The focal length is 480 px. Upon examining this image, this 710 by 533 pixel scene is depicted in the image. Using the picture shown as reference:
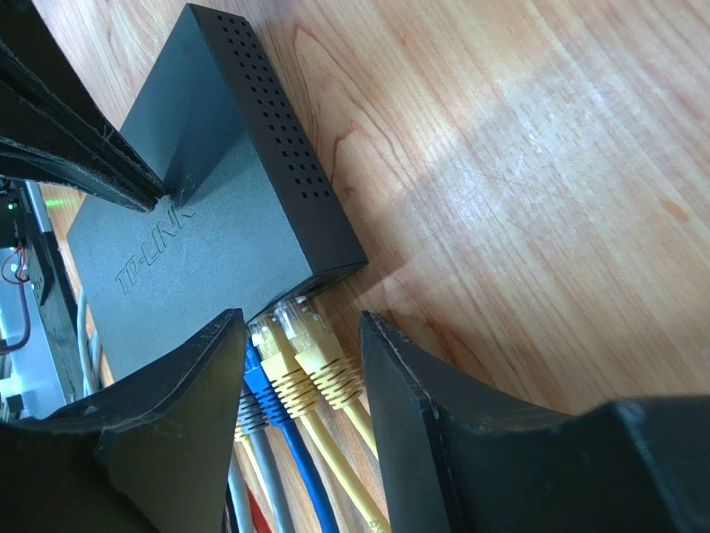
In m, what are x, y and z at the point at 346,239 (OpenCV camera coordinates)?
(-0.003, -0.008, 0.148)

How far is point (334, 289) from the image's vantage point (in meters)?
0.164

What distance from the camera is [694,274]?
0.093 meters

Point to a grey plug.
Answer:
[248, 417]

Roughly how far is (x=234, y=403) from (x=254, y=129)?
0.081m

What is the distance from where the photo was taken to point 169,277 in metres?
0.183

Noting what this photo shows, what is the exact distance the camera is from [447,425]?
0.066 metres

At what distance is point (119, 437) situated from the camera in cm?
5.1

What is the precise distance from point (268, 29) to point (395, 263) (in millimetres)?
95

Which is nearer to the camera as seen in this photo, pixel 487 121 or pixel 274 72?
pixel 487 121

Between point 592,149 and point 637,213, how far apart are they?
1.6 cm

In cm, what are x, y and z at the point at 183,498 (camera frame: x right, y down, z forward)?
(-2.8, 3.8, 7.5)

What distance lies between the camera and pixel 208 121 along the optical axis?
153 mm

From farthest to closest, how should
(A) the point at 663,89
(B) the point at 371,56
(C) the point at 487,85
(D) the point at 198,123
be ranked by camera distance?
(D) the point at 198,123 → (B) the point at 371,56 → (C) the point at 487,85 → (A) the point at 663,89

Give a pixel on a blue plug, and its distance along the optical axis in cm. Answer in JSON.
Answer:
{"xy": [263, 383], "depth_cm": 16.5}

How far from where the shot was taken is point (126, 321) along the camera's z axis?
0.700ft

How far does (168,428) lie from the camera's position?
0.068m

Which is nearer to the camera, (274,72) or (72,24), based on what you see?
(274,72)

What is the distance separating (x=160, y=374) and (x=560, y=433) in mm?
73

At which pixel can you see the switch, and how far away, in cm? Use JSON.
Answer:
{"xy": [197, 221], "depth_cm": 16.5}
